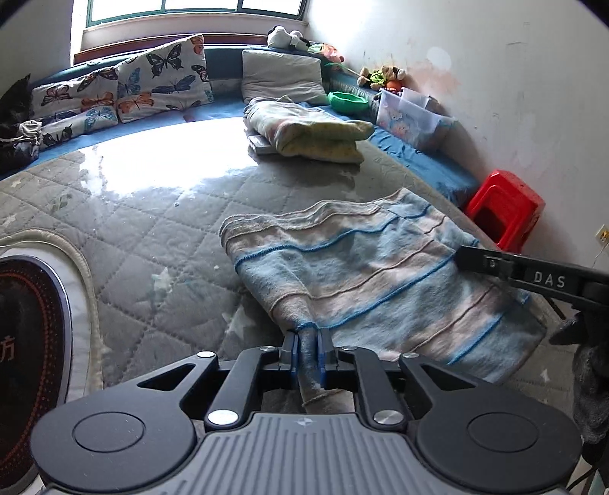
**camera to the red stool @ <504, 208> longer than camera to the grey quilted bed @ <160, 229>? Format: JSON**
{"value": true}

**is the folded yellow-green blanket @ <312, 131> closer than 10 centimeters to the camera
Format: JSON**
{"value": false}

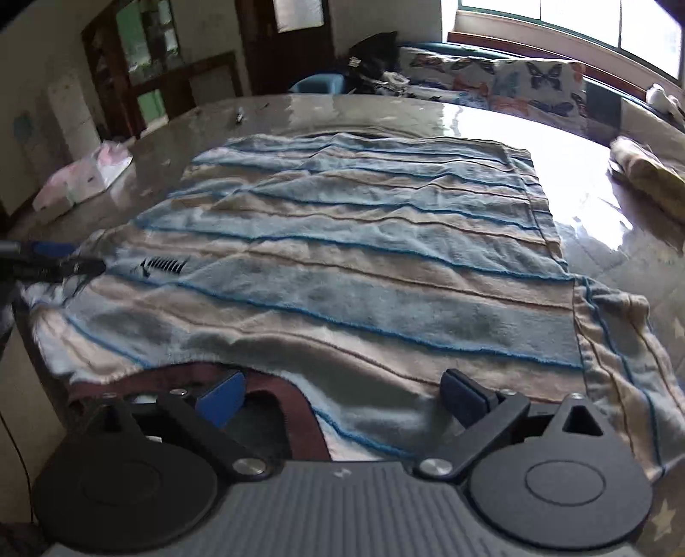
**camera to the spot at <572, 208> longer than camera to the towel @ <364, 257>? Format: JSON**
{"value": true}

**is the spot at <555, 373> closer than 30 centimeters to the camera
Format: JSON**
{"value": true}

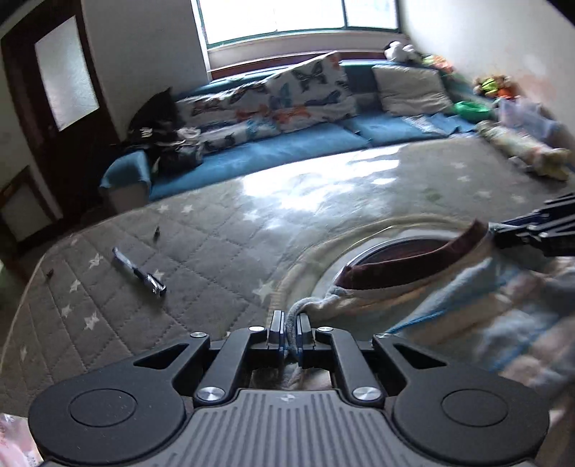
**camera to the spot at <471, 148> longer than camera to the towel @ <449, 298>? Format: JSON**
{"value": true}

**is the grey quilted mat @ <201, 251> closer than 10 centimeters to the camera
Format: JSON**
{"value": false}

